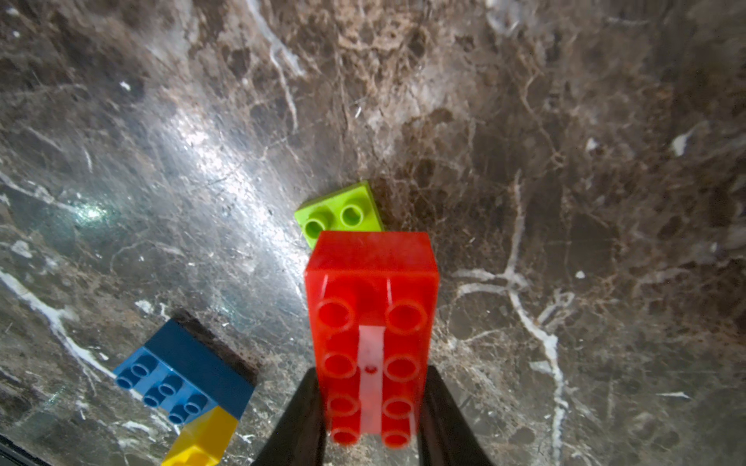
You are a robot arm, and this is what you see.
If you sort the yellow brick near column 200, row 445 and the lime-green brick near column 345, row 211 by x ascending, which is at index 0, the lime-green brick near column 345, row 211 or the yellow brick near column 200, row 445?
The yellow brick
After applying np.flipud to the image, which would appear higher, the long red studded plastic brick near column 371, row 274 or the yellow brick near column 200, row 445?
The yellow brick
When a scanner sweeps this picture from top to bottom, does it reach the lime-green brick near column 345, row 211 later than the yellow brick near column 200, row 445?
No
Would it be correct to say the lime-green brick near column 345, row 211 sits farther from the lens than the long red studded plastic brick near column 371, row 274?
Yes
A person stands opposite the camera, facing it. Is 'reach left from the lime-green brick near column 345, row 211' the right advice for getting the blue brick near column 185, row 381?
No
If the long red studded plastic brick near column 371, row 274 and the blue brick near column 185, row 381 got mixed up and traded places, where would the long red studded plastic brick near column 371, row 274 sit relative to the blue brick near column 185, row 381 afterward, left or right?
Left
